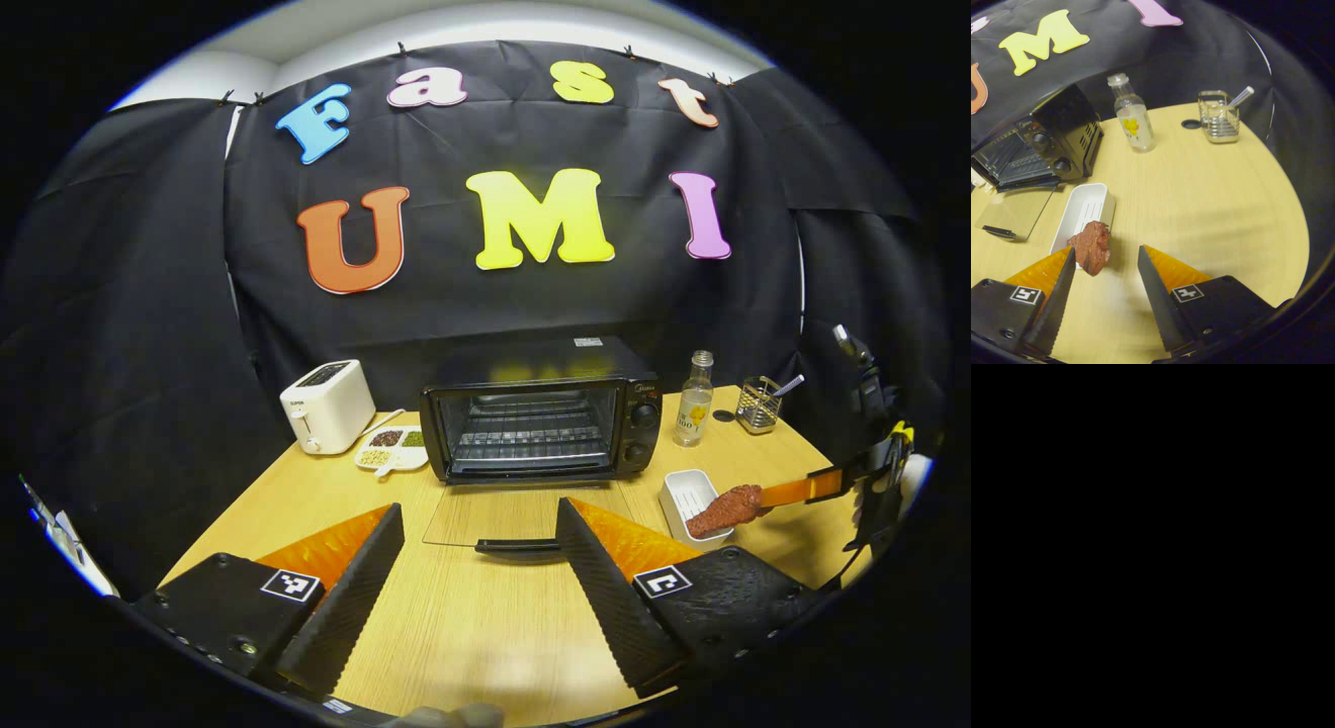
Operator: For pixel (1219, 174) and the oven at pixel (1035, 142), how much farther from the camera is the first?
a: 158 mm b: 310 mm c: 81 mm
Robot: c
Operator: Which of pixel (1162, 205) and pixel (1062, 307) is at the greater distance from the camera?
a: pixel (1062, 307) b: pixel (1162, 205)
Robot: b
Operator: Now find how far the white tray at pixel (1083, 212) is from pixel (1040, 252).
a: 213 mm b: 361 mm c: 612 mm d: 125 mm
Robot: d
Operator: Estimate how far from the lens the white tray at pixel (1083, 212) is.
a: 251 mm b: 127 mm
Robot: a
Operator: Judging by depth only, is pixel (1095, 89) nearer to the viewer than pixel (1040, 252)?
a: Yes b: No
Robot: b
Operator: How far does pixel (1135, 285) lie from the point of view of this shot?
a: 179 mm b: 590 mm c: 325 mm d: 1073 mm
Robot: a
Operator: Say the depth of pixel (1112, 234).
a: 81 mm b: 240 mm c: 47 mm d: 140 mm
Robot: b
